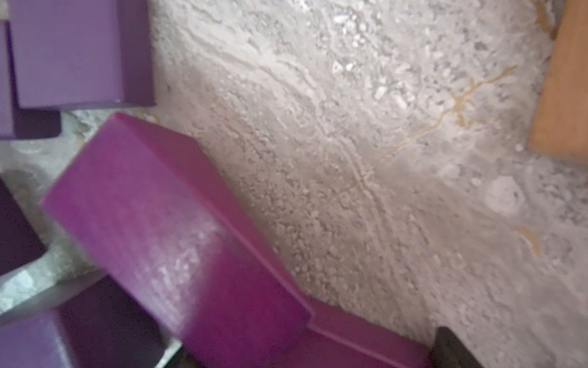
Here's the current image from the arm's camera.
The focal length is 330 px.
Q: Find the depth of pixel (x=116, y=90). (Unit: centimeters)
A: 8.4 cm
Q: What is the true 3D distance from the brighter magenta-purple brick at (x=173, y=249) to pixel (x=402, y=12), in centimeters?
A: 8.1 cm
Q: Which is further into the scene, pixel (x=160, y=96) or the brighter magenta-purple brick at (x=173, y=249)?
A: pixel (x=160, y=96)
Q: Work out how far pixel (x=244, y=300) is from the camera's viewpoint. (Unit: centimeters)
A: 7.5 cm
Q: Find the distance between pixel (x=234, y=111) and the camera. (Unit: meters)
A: 0.096 m
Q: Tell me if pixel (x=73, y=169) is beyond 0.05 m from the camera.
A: yes
